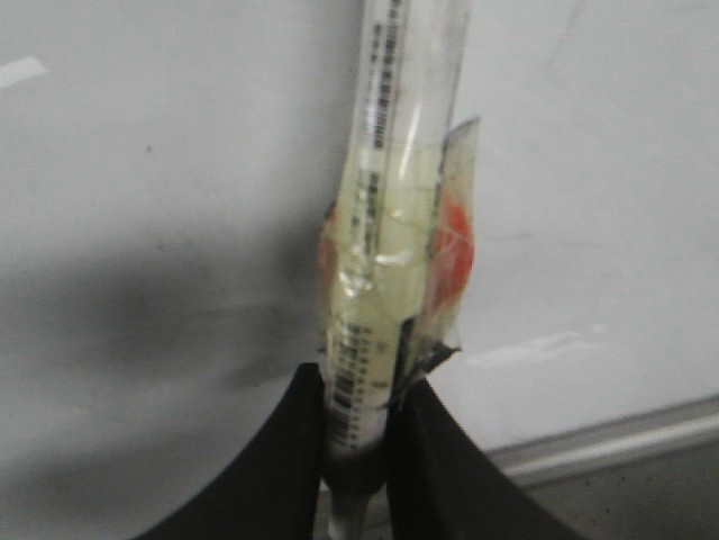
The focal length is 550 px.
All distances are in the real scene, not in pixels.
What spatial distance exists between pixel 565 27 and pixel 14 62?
0.352 ft

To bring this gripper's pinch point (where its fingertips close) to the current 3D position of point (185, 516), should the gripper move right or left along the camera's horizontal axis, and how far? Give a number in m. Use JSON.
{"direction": "left", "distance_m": 0.020}

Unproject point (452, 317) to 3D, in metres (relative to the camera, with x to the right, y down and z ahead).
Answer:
(0.018, 0.014, 0.108)

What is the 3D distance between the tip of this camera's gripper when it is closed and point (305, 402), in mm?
25

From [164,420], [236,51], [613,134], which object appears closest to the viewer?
[236,51]

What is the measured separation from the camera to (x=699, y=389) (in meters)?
0.18

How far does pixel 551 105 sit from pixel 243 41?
66 mm

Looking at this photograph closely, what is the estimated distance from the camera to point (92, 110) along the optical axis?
111mm

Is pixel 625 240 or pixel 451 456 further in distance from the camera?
pixel 625 240

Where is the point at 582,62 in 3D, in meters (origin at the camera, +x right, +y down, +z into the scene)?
(0.047, -0.039, 0.117)

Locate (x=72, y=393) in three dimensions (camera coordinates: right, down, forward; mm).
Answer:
(-76, 38, 147)

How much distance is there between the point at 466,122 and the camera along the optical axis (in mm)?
121

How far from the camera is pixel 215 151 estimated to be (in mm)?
117

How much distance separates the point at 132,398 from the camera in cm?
15.0

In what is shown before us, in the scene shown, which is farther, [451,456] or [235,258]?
[235,258]

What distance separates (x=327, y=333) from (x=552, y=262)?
0.240ft

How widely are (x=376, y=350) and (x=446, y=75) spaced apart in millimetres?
45

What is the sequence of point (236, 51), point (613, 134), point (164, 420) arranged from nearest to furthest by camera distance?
point (236, 51) → point (613, 134) → point (164, 420)

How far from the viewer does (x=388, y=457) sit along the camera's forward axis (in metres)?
0.10

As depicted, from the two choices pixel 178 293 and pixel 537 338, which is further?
pixel 537 338

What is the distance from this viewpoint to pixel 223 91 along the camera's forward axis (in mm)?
111

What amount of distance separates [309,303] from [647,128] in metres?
0.09

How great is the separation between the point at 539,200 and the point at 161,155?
8.7 centimetres

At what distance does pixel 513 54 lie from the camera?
0.12m

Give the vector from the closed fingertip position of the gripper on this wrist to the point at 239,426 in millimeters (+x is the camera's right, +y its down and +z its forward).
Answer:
(-34, 19, 44)

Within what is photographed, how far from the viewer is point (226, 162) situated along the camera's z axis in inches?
4.68

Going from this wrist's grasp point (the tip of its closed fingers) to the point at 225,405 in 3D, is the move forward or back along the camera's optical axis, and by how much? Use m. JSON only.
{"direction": "forward", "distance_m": 0.039}
